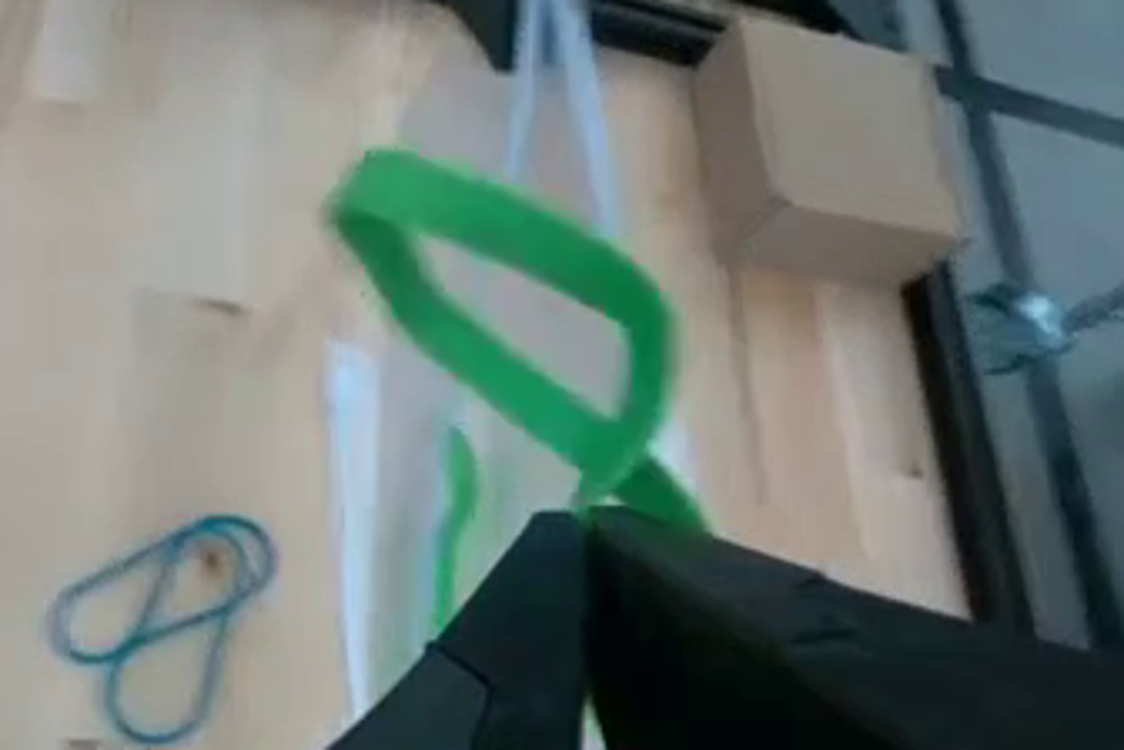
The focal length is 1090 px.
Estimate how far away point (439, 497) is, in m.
0.400
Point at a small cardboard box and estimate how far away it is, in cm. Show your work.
Position in the image: (817, 105)
Edge pixels: (698, 133), (948, 175)
Apparent span = sqrt((948 - 698)**2 + (175 - 133)**2) = 254 px
True span ~ 11.7 cm
Distance = focal length * true span / apparent span = 1090 * 11.7 / 254 = 50.2 cm
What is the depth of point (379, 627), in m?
0.374
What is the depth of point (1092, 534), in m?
1.494
